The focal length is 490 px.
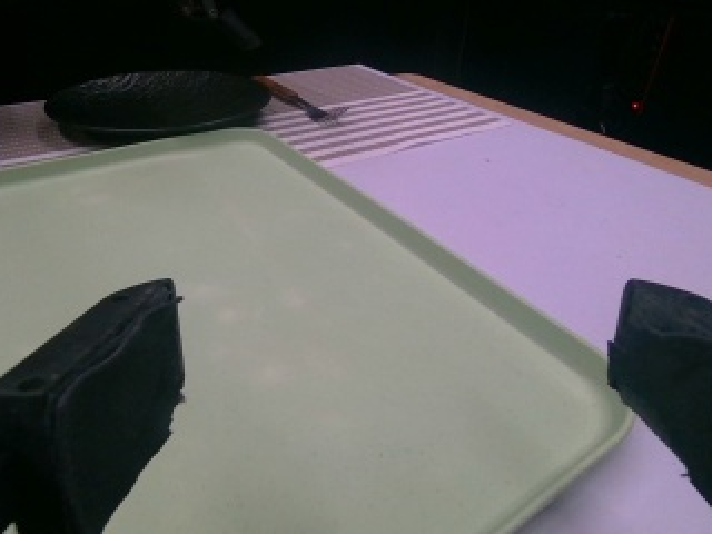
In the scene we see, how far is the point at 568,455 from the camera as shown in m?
0.176

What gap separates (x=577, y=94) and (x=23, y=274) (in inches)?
67.26

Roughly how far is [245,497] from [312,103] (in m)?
0.467

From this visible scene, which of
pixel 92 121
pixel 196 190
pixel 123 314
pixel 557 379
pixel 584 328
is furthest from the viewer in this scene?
pixel 92 121

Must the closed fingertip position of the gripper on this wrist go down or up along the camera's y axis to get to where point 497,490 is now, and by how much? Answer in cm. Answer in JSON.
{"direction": "down", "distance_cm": 6.9}

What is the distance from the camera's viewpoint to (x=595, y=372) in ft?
0.661

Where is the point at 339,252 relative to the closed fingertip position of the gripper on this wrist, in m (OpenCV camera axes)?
(-0.018, -0.015, 0.171)

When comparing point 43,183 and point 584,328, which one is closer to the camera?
point 584,328

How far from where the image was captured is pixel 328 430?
182 millimetres

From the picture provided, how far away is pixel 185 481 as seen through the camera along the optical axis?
16.2 cm

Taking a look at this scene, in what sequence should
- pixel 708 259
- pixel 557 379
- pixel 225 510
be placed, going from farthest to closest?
pixel 708 259 → pixel 557 379 → pixel 225 510

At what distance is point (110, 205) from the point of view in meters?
0.326

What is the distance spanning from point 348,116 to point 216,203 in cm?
22.9

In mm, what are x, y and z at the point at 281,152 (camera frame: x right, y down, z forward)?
(-61, -94, 398)

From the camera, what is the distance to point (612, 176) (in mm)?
398

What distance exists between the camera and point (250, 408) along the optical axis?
189mm

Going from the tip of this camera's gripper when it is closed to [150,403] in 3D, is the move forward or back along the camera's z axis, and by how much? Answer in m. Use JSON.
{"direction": "back", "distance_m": 0.038}

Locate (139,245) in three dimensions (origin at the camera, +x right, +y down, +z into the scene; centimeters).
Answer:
(-12.8, -1.3, 28.5)

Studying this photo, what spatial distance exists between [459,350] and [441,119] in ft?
1.170

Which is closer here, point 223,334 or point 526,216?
point 223,334

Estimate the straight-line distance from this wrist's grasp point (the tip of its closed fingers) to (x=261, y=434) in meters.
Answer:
0.097

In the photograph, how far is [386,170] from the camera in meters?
0.394

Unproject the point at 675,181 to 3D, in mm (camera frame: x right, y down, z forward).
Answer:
(261, -70, 394)

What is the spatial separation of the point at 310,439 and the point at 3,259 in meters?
0.216

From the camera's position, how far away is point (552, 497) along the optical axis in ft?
0.506

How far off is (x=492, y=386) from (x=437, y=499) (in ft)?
0.192

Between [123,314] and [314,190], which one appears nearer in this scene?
[123,314]
